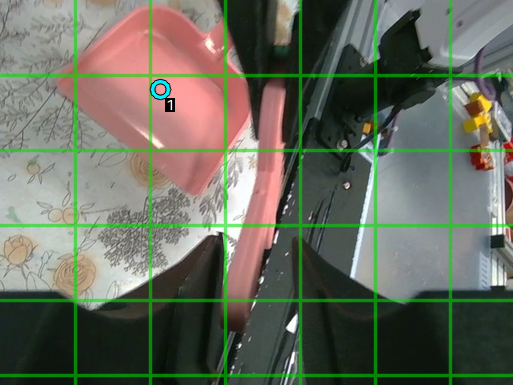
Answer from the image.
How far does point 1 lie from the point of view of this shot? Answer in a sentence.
The distance from the camera to point 1 comes out to 12.6 inches.
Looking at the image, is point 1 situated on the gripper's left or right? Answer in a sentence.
Compared with the jaws, point 1 is off to the left.
